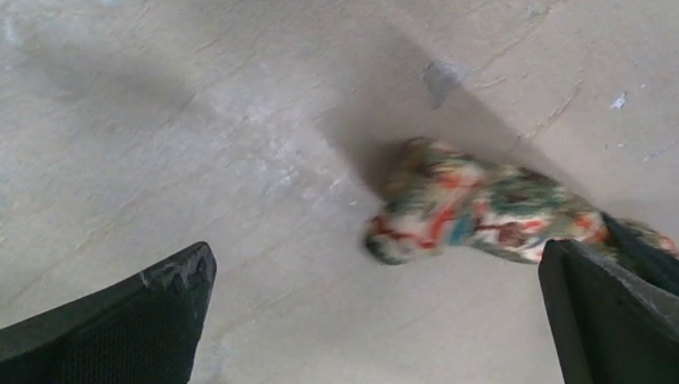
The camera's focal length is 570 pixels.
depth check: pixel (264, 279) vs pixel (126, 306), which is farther pixel (264, 279)
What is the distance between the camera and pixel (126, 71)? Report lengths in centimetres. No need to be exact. 18
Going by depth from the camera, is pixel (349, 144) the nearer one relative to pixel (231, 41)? no
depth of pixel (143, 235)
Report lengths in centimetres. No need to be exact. 21
